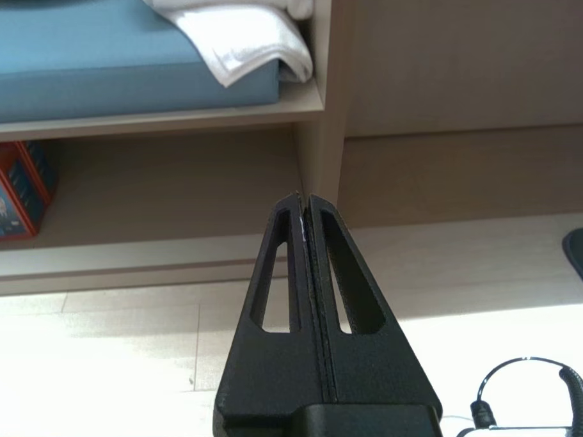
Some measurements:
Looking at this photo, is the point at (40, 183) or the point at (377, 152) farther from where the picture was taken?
The point at (377, 152)
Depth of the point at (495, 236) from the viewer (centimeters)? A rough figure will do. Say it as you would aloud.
One hundred five centimetres
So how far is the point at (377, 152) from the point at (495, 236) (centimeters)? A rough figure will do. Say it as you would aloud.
Forty-one centimetres
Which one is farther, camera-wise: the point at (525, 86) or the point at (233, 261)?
The point at (525, 86)
